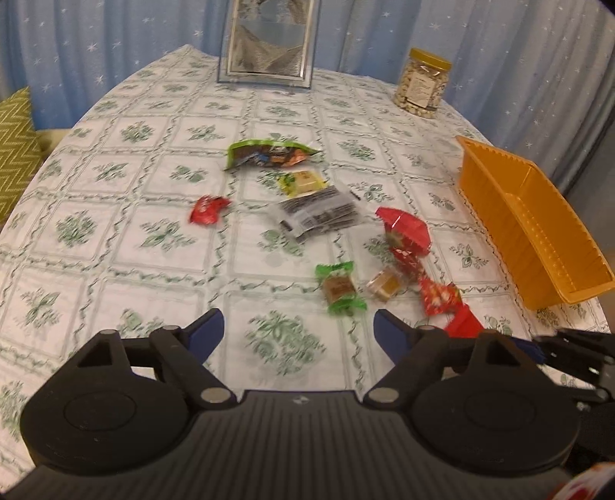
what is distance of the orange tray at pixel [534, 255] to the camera approximately 21.6 cm
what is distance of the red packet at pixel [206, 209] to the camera approximately 23.7 cm
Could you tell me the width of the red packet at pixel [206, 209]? approximately 2.4 cm
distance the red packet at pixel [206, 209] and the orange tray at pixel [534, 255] approximately 31.9 cm
